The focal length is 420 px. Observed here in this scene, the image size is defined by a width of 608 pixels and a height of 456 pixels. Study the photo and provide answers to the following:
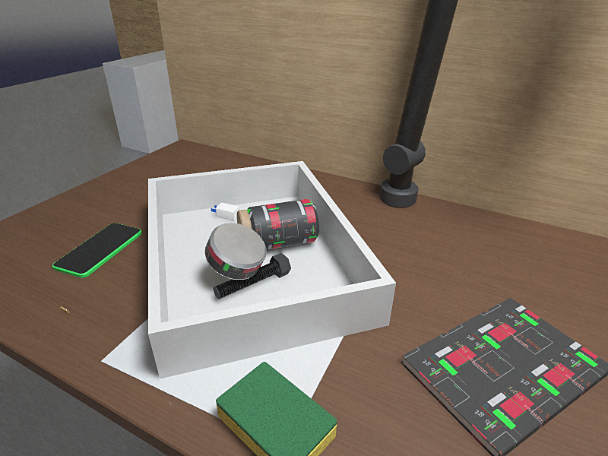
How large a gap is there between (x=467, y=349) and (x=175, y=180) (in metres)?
0.565

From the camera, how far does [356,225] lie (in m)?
0.793

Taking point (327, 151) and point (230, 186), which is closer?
point (230, 186)

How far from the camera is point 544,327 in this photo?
0.557 m

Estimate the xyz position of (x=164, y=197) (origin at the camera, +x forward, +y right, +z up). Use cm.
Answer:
(79.1, -26.3, 5.8)

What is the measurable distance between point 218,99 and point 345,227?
0.576 metres

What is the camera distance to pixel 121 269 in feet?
2.206

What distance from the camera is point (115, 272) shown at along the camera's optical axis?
66.6 cm

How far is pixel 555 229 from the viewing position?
788 mm

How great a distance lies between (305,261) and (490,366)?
0.309m

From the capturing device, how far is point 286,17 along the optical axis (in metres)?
0.856

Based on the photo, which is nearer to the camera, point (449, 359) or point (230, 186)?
point (449, 359)

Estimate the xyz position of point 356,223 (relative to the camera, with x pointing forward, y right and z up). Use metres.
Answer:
(0.798, 0.099, 0.008)

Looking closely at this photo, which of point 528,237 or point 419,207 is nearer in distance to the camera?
point 528,237

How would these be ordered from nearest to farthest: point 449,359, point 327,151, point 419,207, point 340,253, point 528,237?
point 449,359 → point 340,253 → point 528,237 → point 419,207 → point 327,151

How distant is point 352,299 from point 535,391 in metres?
0.228

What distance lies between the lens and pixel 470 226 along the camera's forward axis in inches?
31.33

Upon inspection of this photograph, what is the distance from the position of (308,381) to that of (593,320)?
41.4 cm

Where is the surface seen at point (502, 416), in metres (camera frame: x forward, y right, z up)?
(0.448, 0.212, -0.201)

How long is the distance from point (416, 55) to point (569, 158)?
1.061 ft

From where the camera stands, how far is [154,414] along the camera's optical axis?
0.459m

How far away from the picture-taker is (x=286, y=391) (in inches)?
17.75

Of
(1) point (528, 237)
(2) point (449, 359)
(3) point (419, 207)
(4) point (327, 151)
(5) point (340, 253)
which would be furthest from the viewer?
(4) point (327, 151)
